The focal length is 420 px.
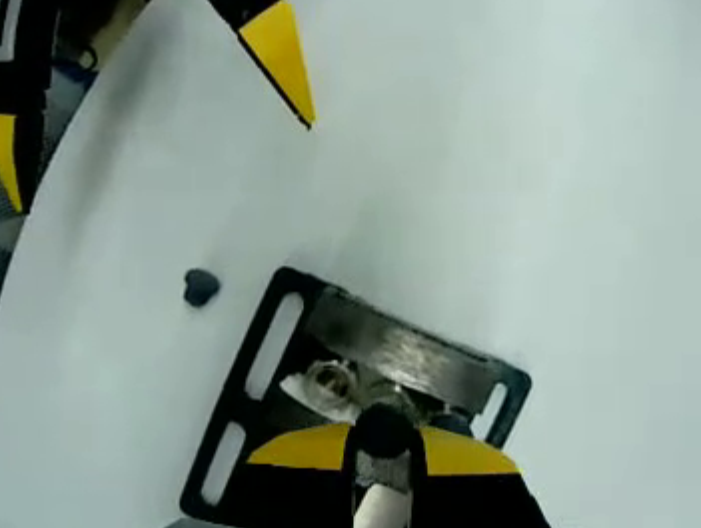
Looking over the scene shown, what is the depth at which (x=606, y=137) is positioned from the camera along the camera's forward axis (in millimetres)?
203

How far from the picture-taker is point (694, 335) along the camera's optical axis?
187 mm

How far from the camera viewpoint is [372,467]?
15.2 cm

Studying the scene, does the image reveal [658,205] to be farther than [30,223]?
No

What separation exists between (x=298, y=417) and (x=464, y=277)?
4.11 inches

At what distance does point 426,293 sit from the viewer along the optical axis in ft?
0.659

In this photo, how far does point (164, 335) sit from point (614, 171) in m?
0.261

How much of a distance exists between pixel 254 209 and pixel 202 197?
3.1cm

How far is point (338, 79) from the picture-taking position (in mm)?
216

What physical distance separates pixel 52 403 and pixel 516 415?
267mm

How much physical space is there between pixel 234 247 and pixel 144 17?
0.598ft

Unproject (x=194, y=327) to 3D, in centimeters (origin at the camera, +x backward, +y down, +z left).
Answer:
(-20.7, 3.3, 8.0)

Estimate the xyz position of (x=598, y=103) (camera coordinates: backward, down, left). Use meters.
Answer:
(-0.205, -0.092, -0.145)

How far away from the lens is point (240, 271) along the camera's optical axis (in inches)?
8.20

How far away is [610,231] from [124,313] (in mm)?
268

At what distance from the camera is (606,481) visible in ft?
0.602

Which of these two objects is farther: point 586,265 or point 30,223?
point 30,223

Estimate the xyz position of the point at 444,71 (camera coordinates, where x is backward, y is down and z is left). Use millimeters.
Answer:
(-213, -106, -51)

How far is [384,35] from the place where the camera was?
21.7cm

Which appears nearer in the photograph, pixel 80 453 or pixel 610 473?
pixel 610 473

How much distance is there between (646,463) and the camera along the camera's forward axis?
0.182 m
